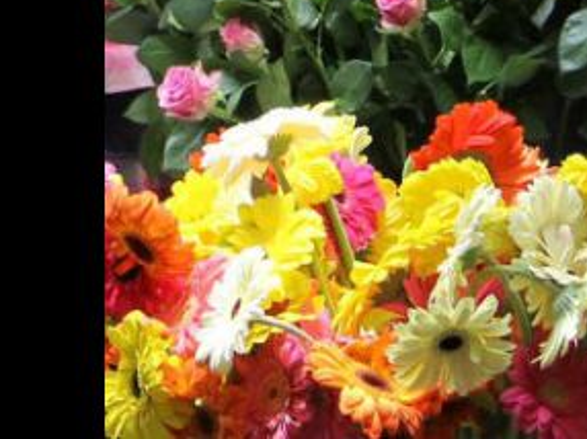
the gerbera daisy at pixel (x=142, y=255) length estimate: 0.09 m
